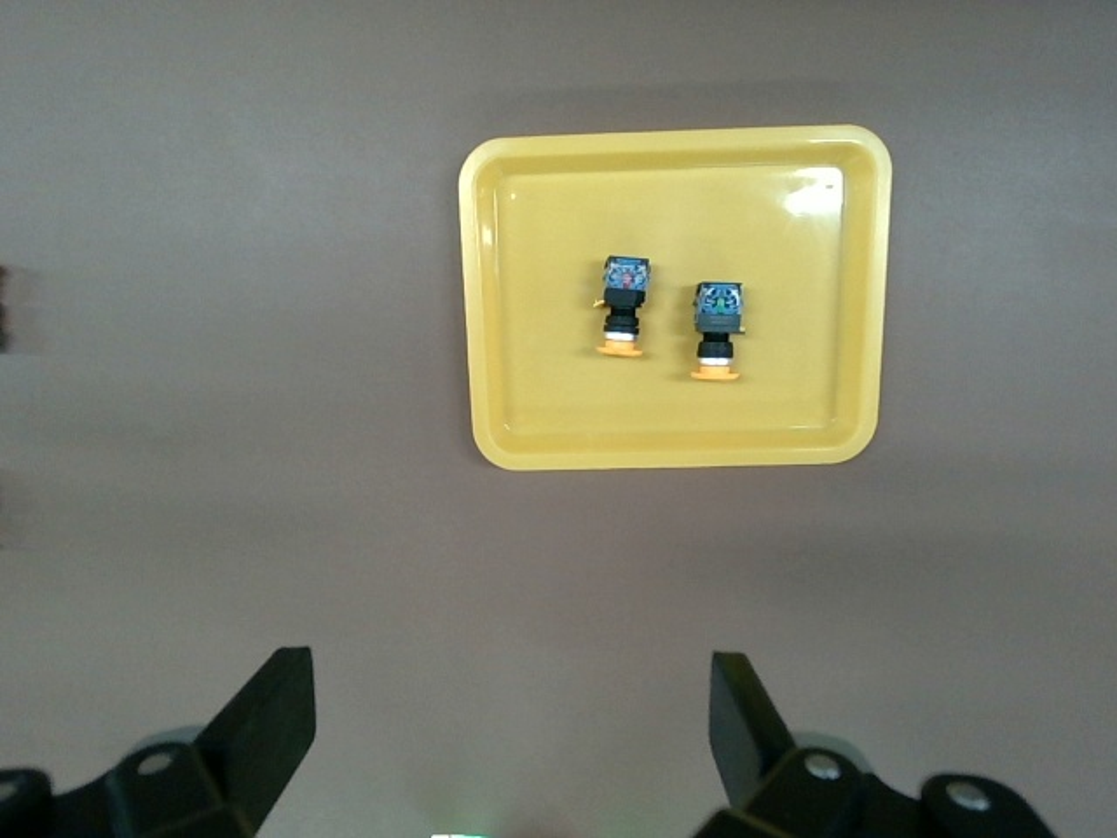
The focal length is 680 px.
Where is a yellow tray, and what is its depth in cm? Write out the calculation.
Pixel: (777, 210)
Opposite edges: (466, 306), (883, 292)
Apparent size = √((883 - 466)² + (306 - 292)²) = 417 px
Real size ≈ 33.1 cm
Depth = focal length × real size / apparent size = 680 × 33.1 / 417 = 54.0 cm
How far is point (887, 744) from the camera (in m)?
0.63
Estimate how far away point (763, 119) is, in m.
0.53
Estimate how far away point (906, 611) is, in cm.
60.6
